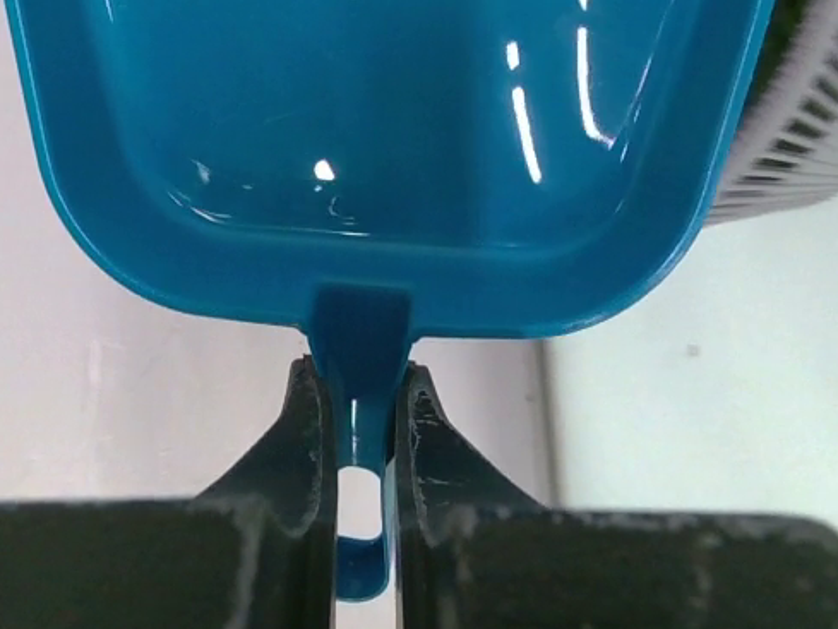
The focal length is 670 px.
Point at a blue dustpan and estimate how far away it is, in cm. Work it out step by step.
Position in the image: (371, 115)
Edges: (45, 178), (715, 178)
Apparent span = 715 - 45 = 670 px
Real span: about 11.2 cm
Depth = focal length * real span / apparent span = 670 * 11.2 / 670 = 11.2 cm
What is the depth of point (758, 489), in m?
0.42
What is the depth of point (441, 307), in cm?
12.4
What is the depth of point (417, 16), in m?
0.12
